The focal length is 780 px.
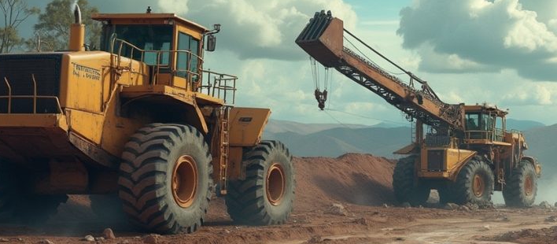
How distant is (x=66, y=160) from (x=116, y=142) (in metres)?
0.97

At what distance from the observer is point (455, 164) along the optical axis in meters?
29.6

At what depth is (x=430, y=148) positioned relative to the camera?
29.0 m

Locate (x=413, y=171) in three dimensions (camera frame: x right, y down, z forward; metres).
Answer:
(5.24, 1.94, 29.91)

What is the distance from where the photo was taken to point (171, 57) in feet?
51.5

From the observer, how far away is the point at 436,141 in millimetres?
29996

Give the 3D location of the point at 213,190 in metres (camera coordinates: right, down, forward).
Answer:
(-1.47, 1.56, 17.77)

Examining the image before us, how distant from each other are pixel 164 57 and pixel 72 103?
283 centimetres

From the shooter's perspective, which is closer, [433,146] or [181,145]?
[181,145]

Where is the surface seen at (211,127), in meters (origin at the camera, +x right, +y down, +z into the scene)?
(-1.47, 0.11, 17.20)

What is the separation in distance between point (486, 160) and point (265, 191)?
16808 millimetres

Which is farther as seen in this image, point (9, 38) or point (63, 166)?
point (9, 38)

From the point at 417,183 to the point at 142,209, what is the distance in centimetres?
1790

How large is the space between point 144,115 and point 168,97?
109cm

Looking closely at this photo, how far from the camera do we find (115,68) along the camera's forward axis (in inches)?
573

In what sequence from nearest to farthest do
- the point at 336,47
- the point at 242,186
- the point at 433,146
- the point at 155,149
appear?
the point at 155,149 < the point at 242,186 < the point at 336,47 < the point at 433,146

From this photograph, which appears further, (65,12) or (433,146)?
(65,12)

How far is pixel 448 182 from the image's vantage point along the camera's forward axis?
29.5 m

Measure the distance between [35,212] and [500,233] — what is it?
36.1ft

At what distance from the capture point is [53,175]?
49.1 ft

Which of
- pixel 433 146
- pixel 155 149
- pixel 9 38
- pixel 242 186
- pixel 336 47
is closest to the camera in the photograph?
pixel 155 149

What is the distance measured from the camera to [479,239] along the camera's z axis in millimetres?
17388

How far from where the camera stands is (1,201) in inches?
602
